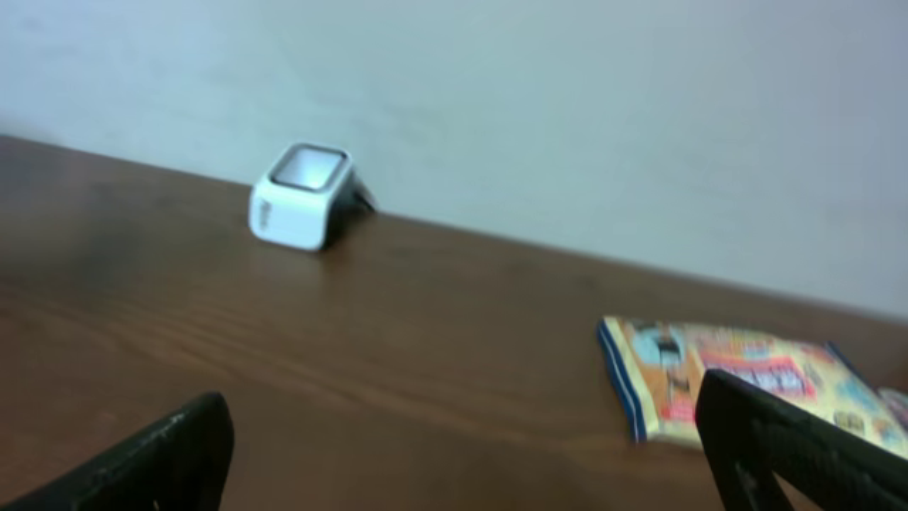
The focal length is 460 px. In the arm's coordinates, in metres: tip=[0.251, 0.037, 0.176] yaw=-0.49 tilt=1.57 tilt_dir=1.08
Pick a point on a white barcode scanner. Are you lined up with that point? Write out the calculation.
White barcode scanner: at (309, 190)
Going straight down, the gripper lands: below the image
Error right in the image: about -0.137 m
Error up in the image: about 0.404 m
Image right, in the arm's axes = (cos(yaw), sin(yaw)) = (cos(-0.49), sin(-0.49)) = (0.882, -0.471)
Image up, in the arm's axes = (-sin(yaw), cos(yaw)) = (0.471, 0.882)
Move = error right * image right + error up * image up = -0.137 * (0.882, -0.471) + 0.404 * (0.471, 0.882) = (0.069, 0.421) m
Goal = tip + move = (0.251, 0.037) + (0.069, 0.421) = (0.320, 0.458) m
Distance to move = sqrt(0.069^2 + 0.421^2) = 0.427 m
Lined up (within 0.02 m)? 0.427 >= 0.02, so no
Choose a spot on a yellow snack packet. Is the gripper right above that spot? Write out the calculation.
Yellow snack packet: at (660, 354)
Going straight down, the gripper lands: below the image
Error right in the image: about 0.198 m
Error up in the image: about 0.239 m
Image right, in the arm's axes = (cos(yaw), sin(yaw)) = (cos(-0.49), sin(-0.49)) = (0.882, -0.471)
Image up, in the arm's axes = (-sin(yaw), cos(yaw)) = (0.471, 0.882)
Move = error right * image right + error up * image up = 0.198 * (0.882, -0.471) + 0.239 * (0.471, 0.882) = (0.287, 0.118) m
Goal = tip + move = (0.251, 0.037) + (0.287, 0.118) = (0.538, 0.155) m
Distance to move = sqrt(0.287^2 + 0.118^2) = 0.310 m
Lined up (within 0.02 m)? 0.310 >= 0.02, so no
